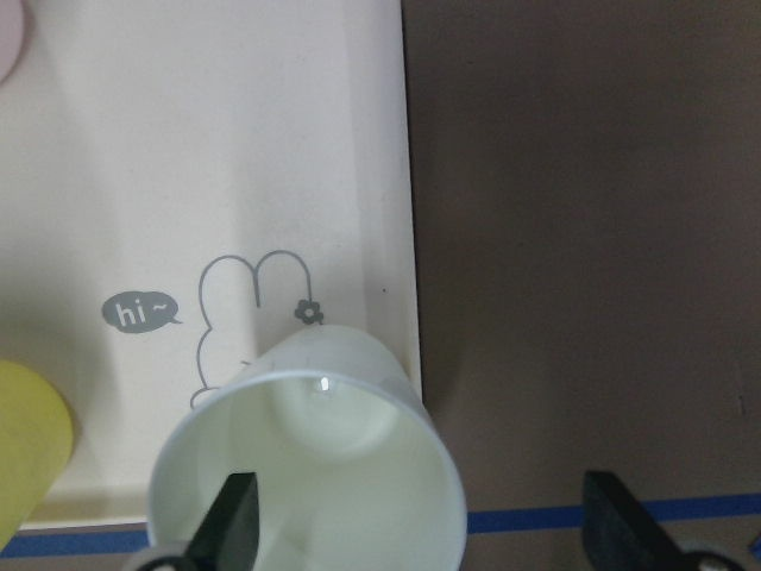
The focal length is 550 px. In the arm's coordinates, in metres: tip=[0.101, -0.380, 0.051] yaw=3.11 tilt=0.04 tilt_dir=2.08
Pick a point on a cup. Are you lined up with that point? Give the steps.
Cup: at (324, 416)
Spot straight below the gripper: (426, 485)
Gap right in the image: about -0.035 m
Gap up in the image: about 0.000 m
Image right, in the arm's axes = (cos(yaw), sin(yaw)) = (cos(3.11), sin(3.11)) = (-1.000, 0.032)
Image up, in the arm's axes = (-sin(yaw), cos(yaw)) = (-0.032, -1.000)
Move = gap right * image right + gap up * image up = -0.035 * (-1.000, 0.032) + 0.000 * (-0.032, -1.000) = (0.035, -0.001) m
Goal = tip + move = (0.101, -0.380) + (0.035, -0.001) = (0.136, -0.381) m
Length of the move = sqrt(0.035^2 + (-0.001)^2) = 0.035 m
Lined up (within 0.02 m)? 0.035 >= 0.02, so no
